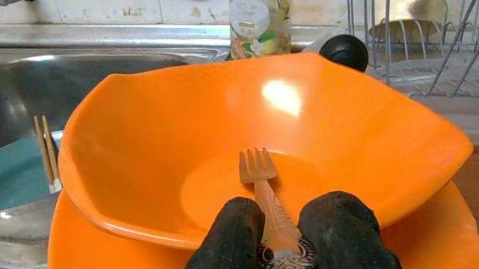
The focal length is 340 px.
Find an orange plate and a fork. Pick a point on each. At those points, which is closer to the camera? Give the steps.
Orange plate: pixel (152, 142), depth ≈ 21.8 cm
Fork: pixel (286, 254), depth ≈ 9.3 cm
Comparison: 9.3 < 21.8
Closer: fork
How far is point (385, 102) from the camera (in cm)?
20.9
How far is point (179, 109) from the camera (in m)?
0.239
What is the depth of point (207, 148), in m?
0.243
